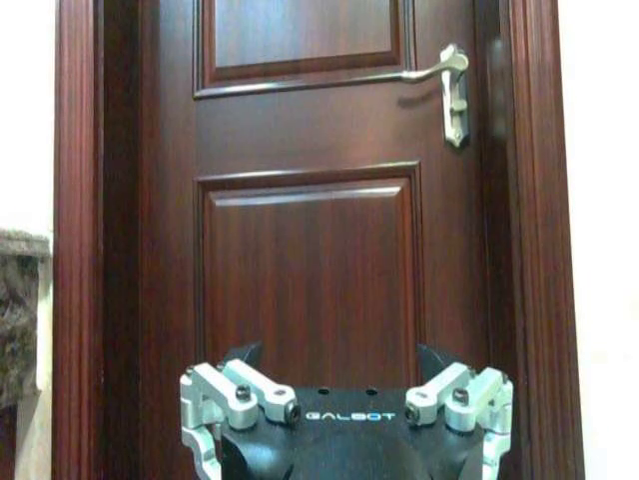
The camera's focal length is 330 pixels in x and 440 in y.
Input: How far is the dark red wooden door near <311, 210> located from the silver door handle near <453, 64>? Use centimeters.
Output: 33.2 centimetres
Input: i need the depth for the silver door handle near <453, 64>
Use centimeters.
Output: 59.5 centimetres
